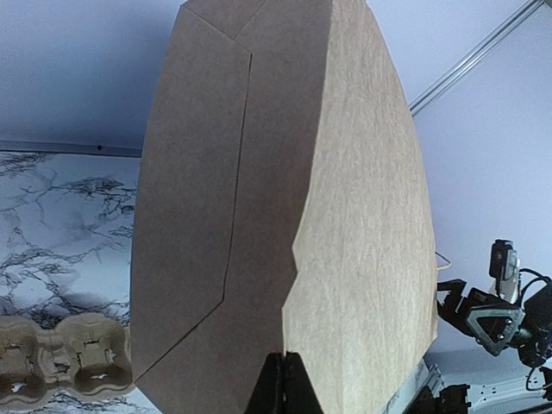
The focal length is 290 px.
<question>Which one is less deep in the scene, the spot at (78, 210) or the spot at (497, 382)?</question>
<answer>spot at (78, 210)</answer>
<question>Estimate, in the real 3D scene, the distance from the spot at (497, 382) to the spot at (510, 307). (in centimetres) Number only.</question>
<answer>64.0</answer>
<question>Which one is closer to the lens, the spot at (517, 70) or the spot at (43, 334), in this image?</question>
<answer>spot at (43, 334)</answer>
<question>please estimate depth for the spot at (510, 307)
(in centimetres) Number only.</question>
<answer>26.4</answer>
